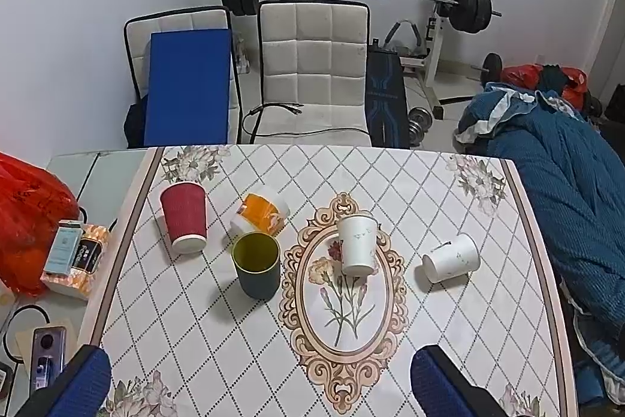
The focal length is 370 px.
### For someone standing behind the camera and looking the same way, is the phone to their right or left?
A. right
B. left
B

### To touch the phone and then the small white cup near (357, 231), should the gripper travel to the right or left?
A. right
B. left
A

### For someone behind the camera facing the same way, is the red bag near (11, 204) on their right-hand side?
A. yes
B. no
B

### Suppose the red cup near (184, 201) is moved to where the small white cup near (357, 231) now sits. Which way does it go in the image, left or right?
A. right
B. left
A

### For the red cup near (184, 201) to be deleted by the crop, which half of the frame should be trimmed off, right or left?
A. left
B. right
A

